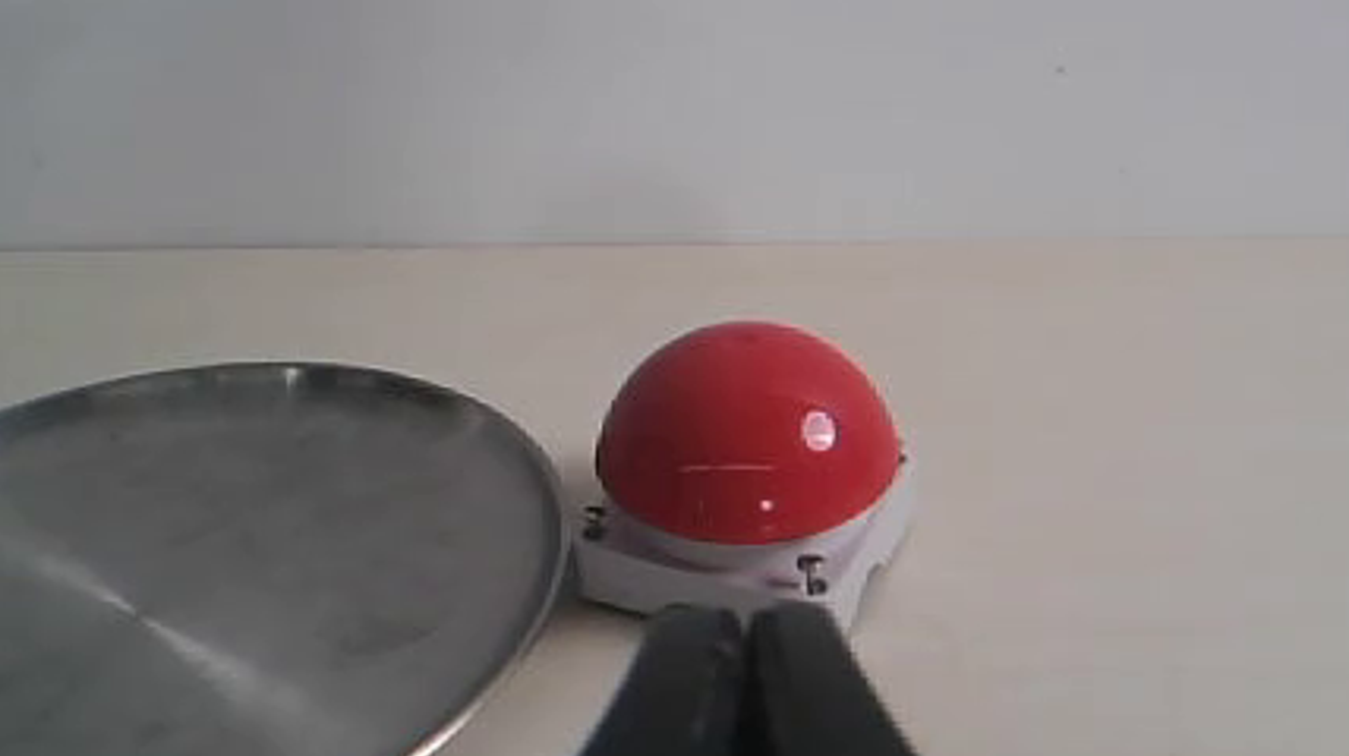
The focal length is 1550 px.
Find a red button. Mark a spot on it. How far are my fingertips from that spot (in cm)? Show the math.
Where the fingertips would meet: pixel (728, 703), depth ≈ 12.0 cm
Red button: pixel (745, 436), depth ≈ 45.0 cm
Forward = object depth − fingertip depth = 45.0 − 12.0 = 33.0 cm
Right of the fingertips ≈ 0.3 cm
Down from the fingertips ≈ 1.0 cm
Total distance = √(forward² + right² + down²) = √(33.0² + 0.3² + 1.0²) = 33.0 cm
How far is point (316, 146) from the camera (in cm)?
72.3
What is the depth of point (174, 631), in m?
0.477
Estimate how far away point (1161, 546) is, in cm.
49.6
